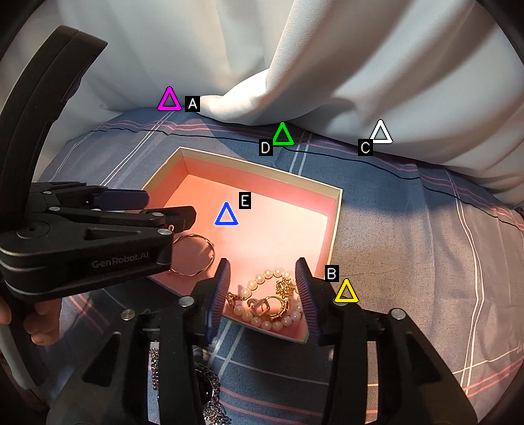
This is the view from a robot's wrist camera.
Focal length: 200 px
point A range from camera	0.39 m
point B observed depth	0.18 m
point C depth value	0.20 m
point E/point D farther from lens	point D
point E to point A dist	0.36 m
